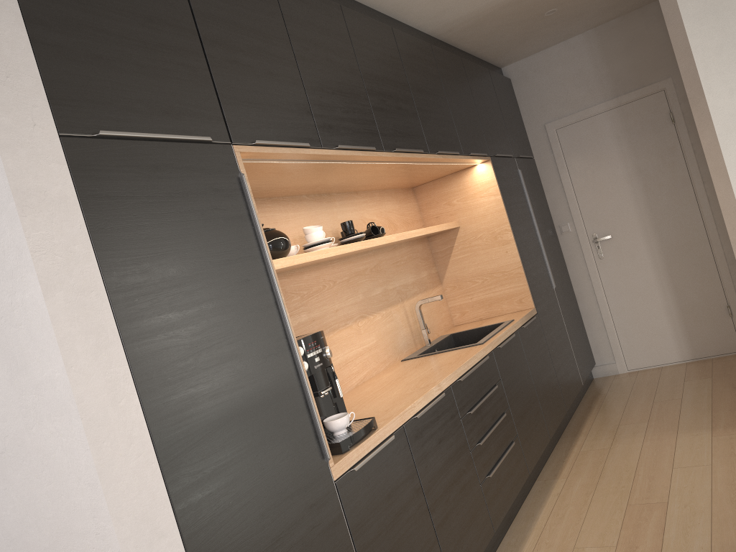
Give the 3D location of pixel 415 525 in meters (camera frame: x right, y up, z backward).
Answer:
(0.17, -0.90, -2.31)

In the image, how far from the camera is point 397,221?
4171 millimetres

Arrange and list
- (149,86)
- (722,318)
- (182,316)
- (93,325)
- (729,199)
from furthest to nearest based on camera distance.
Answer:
(722,318) → (729,199) → (149,86) → (182,316) → (93,325)

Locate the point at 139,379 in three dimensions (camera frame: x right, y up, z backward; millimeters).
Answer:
(-525, -237, -1465)

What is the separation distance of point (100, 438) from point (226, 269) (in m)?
0.61

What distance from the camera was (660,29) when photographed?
15.5 feet

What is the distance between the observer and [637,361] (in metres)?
5.15

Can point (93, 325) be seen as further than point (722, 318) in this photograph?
No

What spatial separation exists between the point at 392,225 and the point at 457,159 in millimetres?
624

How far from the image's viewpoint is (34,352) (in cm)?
136

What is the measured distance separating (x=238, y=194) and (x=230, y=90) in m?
0.36

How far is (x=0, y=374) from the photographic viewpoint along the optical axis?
1.43 metres

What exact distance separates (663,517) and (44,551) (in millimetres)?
2463

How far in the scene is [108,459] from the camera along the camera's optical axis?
1.35 meters

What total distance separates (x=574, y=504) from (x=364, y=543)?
1558 mm

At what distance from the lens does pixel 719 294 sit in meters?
4.80

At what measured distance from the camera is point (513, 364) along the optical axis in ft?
11.8

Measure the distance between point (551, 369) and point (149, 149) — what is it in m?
3.24

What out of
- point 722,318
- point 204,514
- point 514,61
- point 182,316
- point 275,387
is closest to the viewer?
point 204,514

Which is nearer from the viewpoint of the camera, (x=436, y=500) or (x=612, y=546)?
(x=436, y=500)

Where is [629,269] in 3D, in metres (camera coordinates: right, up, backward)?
(2.08, 0.05, -5.07)

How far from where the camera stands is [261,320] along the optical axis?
1.87 metres

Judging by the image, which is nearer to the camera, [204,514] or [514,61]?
[204,514]
